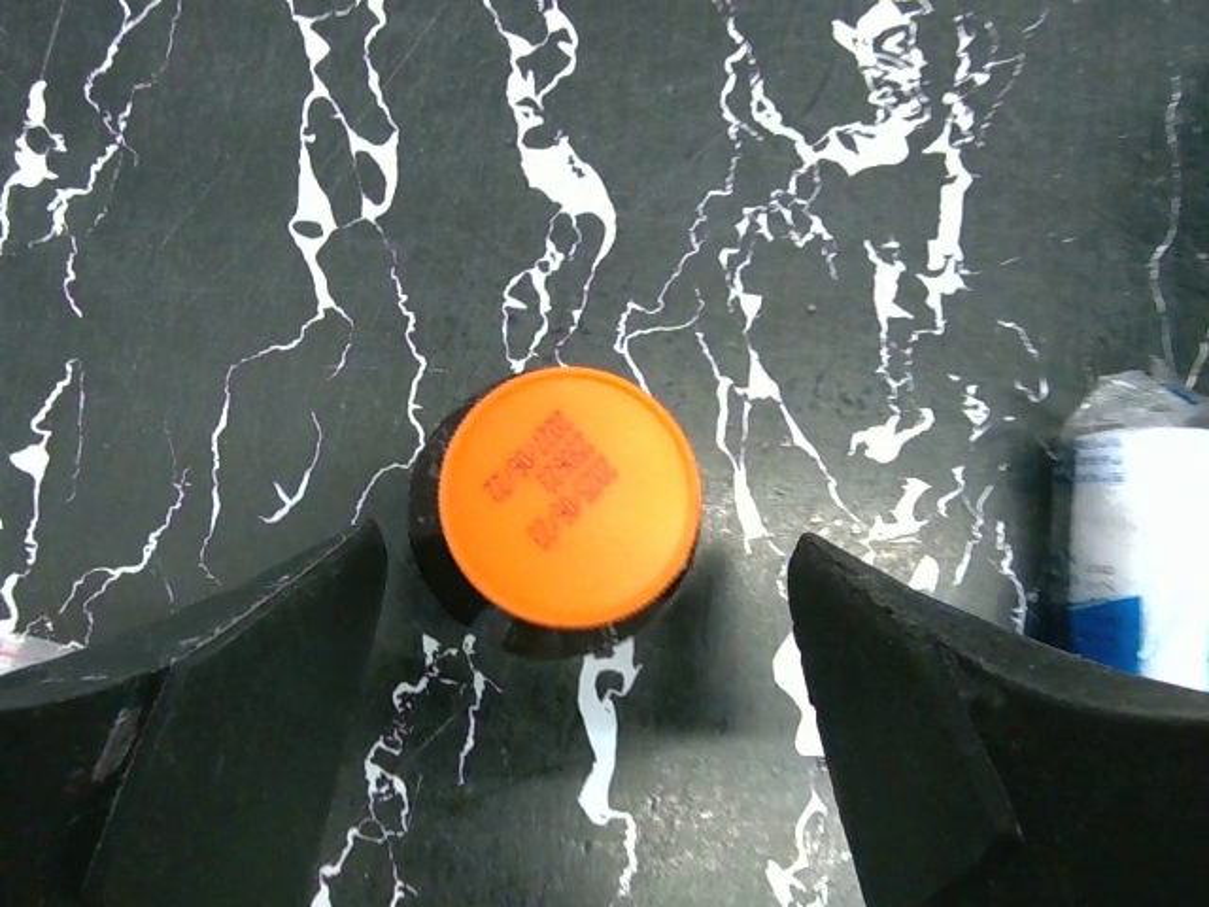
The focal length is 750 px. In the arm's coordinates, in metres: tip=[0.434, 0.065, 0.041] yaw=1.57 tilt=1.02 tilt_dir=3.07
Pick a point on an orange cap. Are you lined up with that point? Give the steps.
Orange cap: at (569, 492)
Where the gripper would land if it went straight down: (581, 553)
Error right in the picture ≈ -0.007 m
Error up in the picture ≈ 0.005 m
Picture right, in the arm's axes = (cos(yaw), sin(yaw)) = (cos(1.57), sin(1.57)) = (0.001, 1.000)
Picture up, in the arm's axes = (-sin(yaw), cos(yaw)) = (-1.000, 0.001)
Move = error right · picture right + error up · picture up = -0.007 · (0.001, 1.000) + 0.005 · (-1.000, 0.001) = (-0.005, -0.007) m
Goal = tip + move = (0.434, 0.065) + (-0.005, -0.007) = (0.429, 0.058) m
Distance to move = √((-0.005)² + (-0.007)²) = 0.009 m
Lined up (within 0.02 m)? 0.009 < 0.02, so yes
